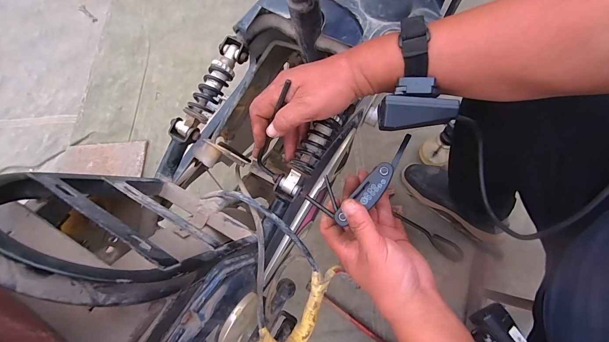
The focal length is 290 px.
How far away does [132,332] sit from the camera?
0.652 feet

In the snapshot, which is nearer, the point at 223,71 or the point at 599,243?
the point at 599,243

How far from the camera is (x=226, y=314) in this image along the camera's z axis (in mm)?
272

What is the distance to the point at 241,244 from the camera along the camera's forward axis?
0.32 m

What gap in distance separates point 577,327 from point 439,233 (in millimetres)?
482

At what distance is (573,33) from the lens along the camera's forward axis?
218 mm

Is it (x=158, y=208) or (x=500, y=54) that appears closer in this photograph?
(x=500, y=54)

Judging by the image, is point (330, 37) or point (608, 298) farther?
point (330, 37)

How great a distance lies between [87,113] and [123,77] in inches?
6.54

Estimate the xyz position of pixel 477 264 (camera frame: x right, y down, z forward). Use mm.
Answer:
(411, 222, 689)

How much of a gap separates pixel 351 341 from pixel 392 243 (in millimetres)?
486

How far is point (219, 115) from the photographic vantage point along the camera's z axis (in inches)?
17.69

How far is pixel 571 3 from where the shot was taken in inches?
8.50

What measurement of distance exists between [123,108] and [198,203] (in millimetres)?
761

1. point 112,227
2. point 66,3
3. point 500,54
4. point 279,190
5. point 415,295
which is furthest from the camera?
point 66,3

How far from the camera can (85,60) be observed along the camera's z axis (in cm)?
102.4

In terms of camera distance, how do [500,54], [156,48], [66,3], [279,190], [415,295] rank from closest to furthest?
[500,54]
[415,295]
[279,190]
[156,48]
[66,3]

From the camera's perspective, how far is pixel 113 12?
1128 mm

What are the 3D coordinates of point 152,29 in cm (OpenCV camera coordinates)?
(-56.2, -52.6, 107.7)

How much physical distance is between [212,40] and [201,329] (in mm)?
1016

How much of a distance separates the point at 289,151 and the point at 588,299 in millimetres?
315

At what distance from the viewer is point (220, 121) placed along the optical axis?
0.45 m

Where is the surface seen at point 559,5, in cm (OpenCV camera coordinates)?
(19.3, -12.5, 22.0)
